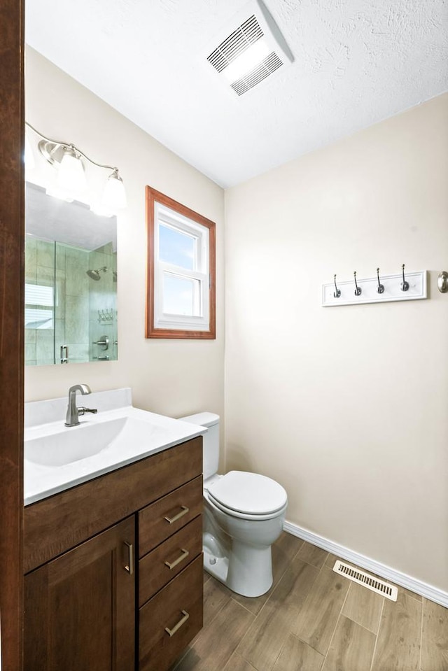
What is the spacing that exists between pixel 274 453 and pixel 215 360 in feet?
2.55

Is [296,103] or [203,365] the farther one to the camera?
[203,365]

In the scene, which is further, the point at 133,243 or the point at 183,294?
the point at 183,294

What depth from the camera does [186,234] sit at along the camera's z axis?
2035mm

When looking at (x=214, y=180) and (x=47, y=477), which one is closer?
(x=47, y=477)

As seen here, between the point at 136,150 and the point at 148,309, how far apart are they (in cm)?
89

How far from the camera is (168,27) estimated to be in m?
1.12

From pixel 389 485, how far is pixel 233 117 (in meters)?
2.20

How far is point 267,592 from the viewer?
4.74ft

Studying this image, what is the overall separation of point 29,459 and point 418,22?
2179 mm

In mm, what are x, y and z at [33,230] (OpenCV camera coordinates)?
(-786, -434, 1178)

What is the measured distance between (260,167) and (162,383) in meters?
1.62

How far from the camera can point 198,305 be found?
2.08 metres

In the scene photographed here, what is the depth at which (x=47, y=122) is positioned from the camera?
4.03 ft

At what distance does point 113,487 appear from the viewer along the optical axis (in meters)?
0.83

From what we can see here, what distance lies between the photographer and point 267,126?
1.63m

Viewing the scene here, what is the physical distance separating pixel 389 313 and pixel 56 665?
1.84m

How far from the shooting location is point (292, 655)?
116 cm

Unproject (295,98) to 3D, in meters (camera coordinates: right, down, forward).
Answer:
(0.36, -1.20, 1.44)

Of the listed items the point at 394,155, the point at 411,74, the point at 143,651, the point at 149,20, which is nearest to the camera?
the point at 143,651

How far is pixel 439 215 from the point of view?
1.43 meters

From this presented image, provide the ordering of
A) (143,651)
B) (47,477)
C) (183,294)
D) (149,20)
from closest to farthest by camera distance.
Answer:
1. (47,477)
2. (143,651)
3. (149,20)
4. (183,294)

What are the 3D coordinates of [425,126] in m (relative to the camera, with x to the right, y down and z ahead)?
(1.04, -1.07, 1.47)
